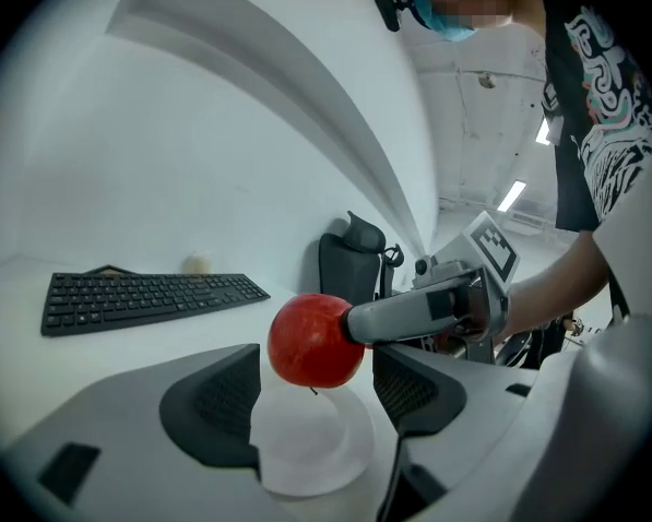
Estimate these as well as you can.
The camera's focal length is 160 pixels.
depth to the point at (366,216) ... 1094 mm
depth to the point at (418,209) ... 1693 mm
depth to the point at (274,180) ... 524 mm
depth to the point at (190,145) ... 299 mm
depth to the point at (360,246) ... 886 mm
